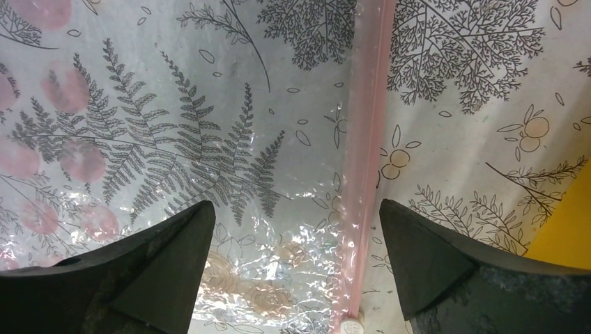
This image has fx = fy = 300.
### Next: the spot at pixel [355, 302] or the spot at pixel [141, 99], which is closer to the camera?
the spot at pixel [141, 99]

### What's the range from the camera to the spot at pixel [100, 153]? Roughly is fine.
17 cm

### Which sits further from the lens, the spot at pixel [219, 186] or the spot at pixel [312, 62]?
the spot at pixel [219, 186]

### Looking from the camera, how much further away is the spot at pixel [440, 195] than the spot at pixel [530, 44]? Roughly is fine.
3 cm

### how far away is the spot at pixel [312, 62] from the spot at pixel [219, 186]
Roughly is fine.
8 cm

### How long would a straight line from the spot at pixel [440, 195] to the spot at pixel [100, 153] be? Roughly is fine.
18 cm

